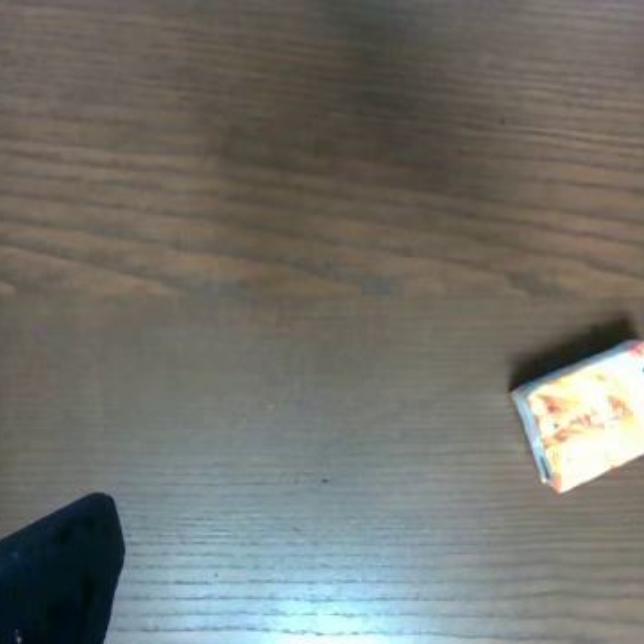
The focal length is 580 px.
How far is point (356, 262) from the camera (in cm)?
29.9
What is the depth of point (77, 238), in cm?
28.0
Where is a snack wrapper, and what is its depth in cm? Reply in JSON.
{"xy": [598, 410], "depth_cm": 28.4}
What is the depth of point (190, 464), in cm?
27.9
